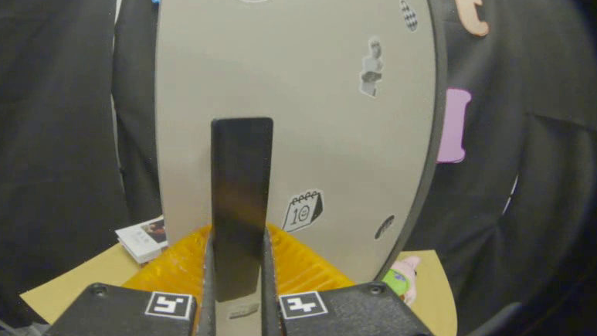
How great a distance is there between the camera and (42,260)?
584mm

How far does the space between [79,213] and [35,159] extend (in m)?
0.355

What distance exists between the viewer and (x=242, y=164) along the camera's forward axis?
114mm

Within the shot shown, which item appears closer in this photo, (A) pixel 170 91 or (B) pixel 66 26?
(A) pixel 170 91

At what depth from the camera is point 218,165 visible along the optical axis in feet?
0.354

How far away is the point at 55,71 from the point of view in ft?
1.879

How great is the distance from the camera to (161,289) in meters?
0.076

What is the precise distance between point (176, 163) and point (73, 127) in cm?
105.2

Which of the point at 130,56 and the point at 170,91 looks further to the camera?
the point at 130,56

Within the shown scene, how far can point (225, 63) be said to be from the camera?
0.358 ft

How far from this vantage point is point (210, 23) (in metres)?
0.097

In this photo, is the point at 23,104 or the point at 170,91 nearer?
the point at 170,91

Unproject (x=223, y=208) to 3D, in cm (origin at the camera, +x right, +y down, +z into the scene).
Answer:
(-3.5, 2.3, 11.6)

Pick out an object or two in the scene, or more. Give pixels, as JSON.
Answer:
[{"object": "calendar sticker", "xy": [303, 210]}, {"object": "pale door", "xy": [295, 81]}]

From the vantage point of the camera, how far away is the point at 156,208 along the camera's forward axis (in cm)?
100.9

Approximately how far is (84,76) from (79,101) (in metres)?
0.130

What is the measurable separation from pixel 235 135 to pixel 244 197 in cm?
3.5

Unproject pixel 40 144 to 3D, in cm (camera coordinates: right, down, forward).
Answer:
(-96.2, -6.2, 58.6)
